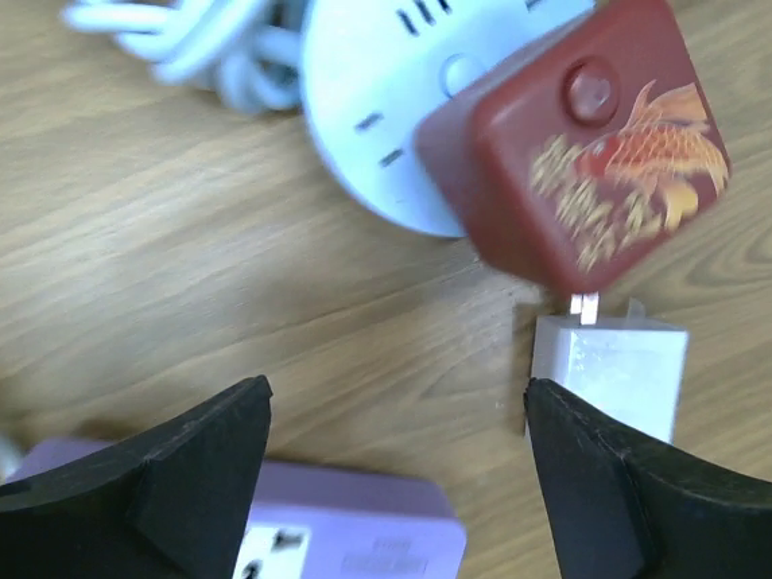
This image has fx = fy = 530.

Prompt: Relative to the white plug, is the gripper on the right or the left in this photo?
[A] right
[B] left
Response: [B]

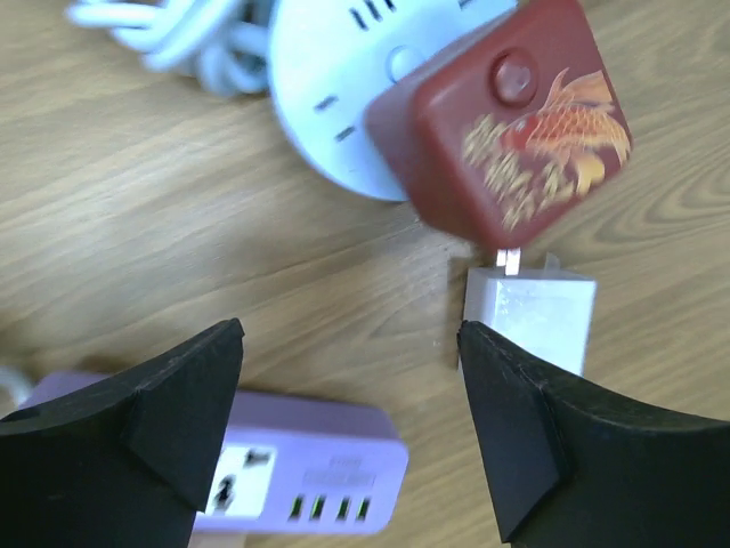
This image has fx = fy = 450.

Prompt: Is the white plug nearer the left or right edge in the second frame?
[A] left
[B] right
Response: [B]

